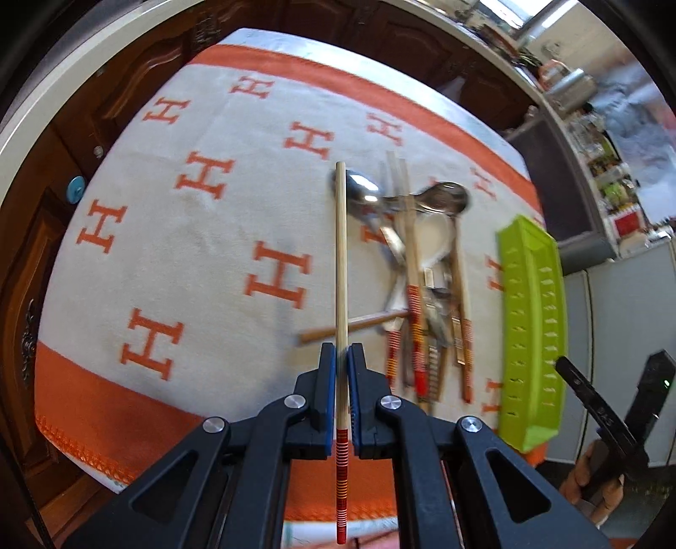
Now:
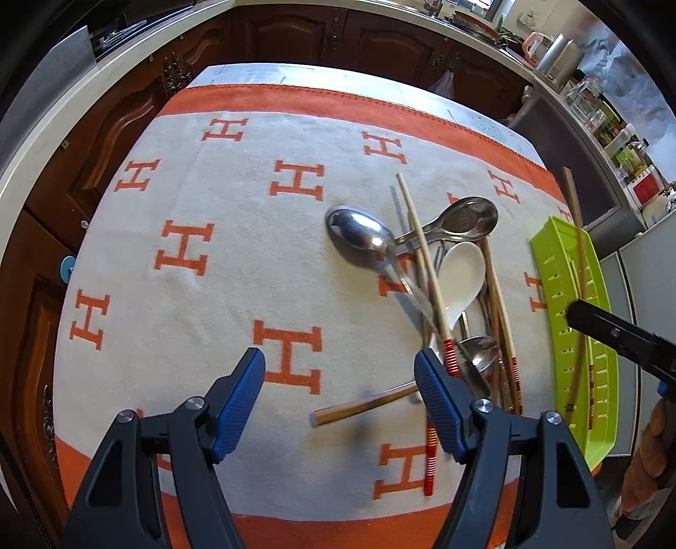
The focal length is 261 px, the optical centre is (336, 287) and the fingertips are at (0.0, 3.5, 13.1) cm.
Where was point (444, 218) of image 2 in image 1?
[424, 194]
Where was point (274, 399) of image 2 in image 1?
[262, 307]
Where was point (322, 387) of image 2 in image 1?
[305, 303]
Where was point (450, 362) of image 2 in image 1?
[412, 304]
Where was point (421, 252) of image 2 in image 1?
[399, 215]
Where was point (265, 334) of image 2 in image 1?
[264, 253]
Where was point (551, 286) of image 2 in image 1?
[510, 273]
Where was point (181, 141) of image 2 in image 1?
[211, 89]
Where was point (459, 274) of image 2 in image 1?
[427, 237]
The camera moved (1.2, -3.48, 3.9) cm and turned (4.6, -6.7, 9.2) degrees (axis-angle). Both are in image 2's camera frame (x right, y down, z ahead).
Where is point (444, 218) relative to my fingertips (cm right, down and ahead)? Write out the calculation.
Same point in image 1: (424, 194)
Lens distortion: too large to triangulate
Estimated depth ≈ 21.5 cm
Right of the camera ≈ 9.7 cm
Down from the camera ≈ -6.2 cm
From the fingertips = (right, down, depth) - fingertips = (9.7, -6.2, 21.5) - (0.0, 3.5, 13.1) = (9.7, -9.7, 8.4) cm
Is that point where the fingertips would close? no
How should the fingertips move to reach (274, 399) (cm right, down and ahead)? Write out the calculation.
Same point in image 1: (262, 307)
Lens distortion: too large to triangulate
Estimated depth ≈ 15.3 cm
Right of the camera ≈ -4.0 cm
Down from the camera ≈ 7.2 cm
From the fingertips = (right, down, depth) - fingertips = (-4.0, 7.2, 15.3) - (0.0, 3.5, 13.1) = (-4.0, 3.7, 2.2) cm
Is that point where the fingertips would close? no
